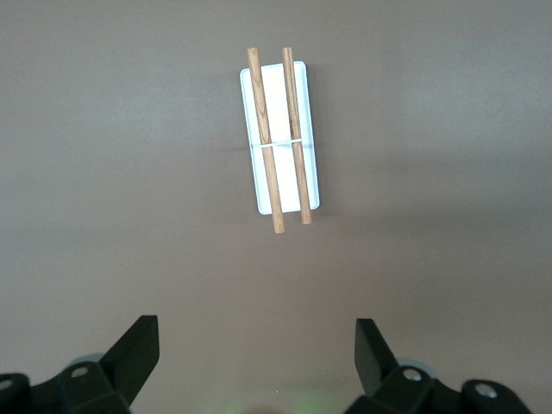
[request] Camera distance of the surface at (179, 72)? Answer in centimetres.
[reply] 55 cm
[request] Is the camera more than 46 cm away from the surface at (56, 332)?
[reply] yes
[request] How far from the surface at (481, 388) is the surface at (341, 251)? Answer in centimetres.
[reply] 51 cm
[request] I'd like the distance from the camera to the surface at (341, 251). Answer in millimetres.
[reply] 602 mm
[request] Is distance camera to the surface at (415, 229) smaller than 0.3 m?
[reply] no
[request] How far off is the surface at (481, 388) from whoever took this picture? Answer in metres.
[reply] 0.10 m
